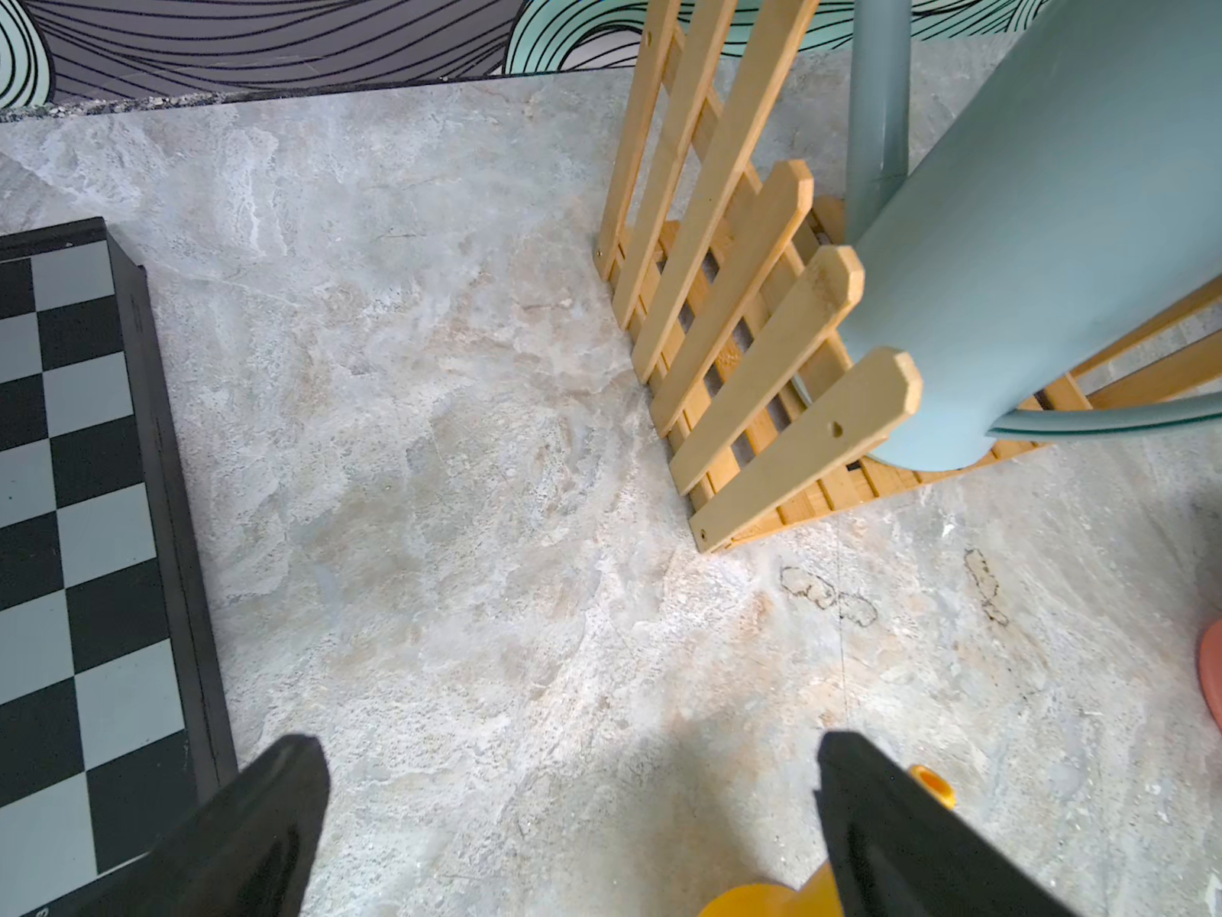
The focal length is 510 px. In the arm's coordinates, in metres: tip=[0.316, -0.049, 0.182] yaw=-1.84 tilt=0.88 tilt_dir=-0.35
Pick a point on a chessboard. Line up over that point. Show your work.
Chessboard: at (41, 740)
Going straight down, the gripper lands at: (538, 726)
Offset right in the picture ~ -0.195 m
Offset up in the picture ~ -0.002 m
Picture right, in the arm's axes = (cos(yaw), sin(yaw)) = (cos(-1.84), sin(-1.84)) = (-0.266, -0.964)
Picture up, in the arm's axes = (-sin(yaw), cos(yaw)) = (0.964, -0.266)
Move = offset right * picture right + offset up * picture up = -0.195 * (-0.266, -0.964) + (-0.002) * (0.964, -0.266) = (0.050, 0.189) m
Target = tip + move = (0.316, -0.049) + (0.050, 0.189) = (0.366, 0.140) m
Length of the move = sqrt(0.050**2 + 0.189**2) = 0.196 m
Lined up before moving (within 0.02 m)? 0.196 >= 0.02, so no
